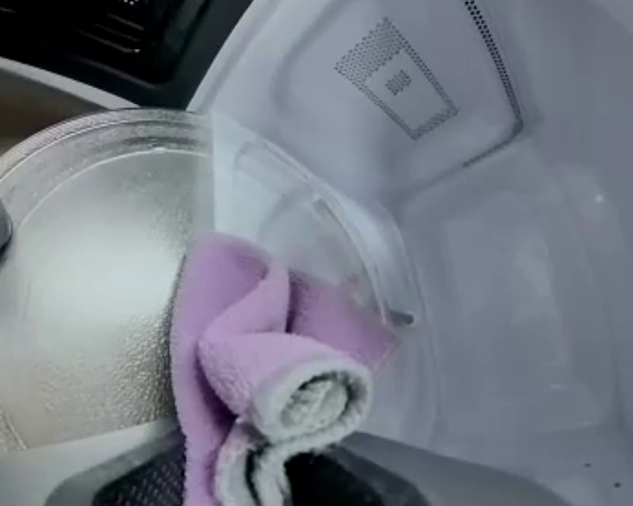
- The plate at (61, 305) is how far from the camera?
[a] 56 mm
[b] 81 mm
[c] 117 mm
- b
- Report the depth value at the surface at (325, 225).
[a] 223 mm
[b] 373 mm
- a
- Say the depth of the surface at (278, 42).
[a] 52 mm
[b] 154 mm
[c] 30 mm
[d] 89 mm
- b
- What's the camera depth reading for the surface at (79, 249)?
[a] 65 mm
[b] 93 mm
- b
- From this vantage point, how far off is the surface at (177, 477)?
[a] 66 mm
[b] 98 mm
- a
